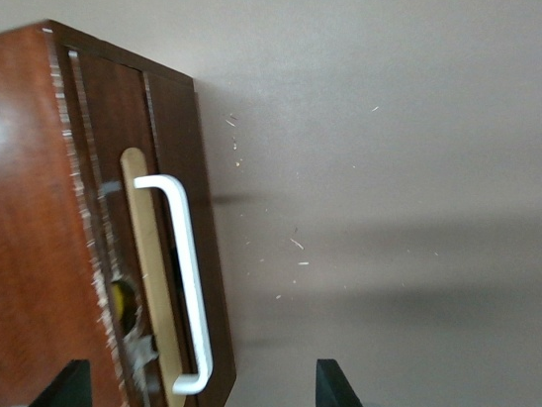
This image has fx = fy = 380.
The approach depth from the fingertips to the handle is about 4.3 inches.
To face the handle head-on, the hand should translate 0.7 inches to the left and 2.4 inches down.
